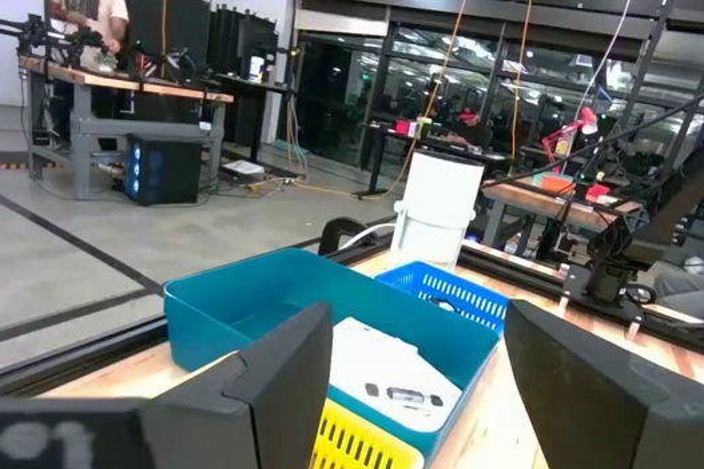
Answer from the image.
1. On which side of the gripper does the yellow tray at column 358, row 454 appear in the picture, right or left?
left
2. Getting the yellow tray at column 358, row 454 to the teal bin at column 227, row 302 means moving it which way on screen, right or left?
left
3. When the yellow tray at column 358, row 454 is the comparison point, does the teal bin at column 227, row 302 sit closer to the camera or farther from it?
farther
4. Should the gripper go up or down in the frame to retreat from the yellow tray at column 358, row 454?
up
